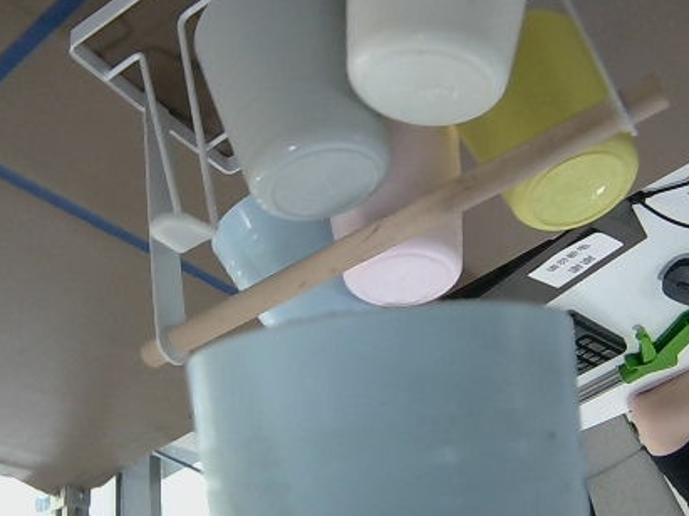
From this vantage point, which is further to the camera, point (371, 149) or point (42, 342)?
point (42, 342)

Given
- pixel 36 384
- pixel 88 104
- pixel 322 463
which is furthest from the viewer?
pixel 36 384

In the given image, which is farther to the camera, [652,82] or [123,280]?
[123,280]

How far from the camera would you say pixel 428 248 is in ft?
1.142

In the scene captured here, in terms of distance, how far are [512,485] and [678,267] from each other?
86.8 centimetres

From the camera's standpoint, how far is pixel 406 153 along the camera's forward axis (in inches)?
14.35

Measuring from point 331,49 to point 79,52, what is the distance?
187 millimetres

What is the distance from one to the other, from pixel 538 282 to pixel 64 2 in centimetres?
51.1

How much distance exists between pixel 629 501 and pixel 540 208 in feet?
5.384

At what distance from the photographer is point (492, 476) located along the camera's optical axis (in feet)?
0.330

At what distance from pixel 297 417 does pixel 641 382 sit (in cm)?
115.4

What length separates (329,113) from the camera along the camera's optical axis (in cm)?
28.6

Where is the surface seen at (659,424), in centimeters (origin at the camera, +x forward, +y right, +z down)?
(115.3, 47.1, 24.9)

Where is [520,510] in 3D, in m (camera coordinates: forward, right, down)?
(0.102, 0.023, 0.033)

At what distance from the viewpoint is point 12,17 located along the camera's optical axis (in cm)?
40.2

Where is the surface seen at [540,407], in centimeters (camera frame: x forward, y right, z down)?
(10.7, 2.7, 2.1)

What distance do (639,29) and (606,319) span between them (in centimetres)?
57.0

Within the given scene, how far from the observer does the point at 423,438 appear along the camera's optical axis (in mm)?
98

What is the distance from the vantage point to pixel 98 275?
1.905 feet

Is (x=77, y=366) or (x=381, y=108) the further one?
(x=77, y=366)

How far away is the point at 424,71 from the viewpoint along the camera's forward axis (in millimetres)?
267

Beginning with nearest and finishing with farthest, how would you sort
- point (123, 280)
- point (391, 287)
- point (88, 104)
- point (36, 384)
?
point (391, 287)
point (88, 104)
point (123, 280)
point (36, 384)

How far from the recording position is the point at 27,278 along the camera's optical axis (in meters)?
0.571
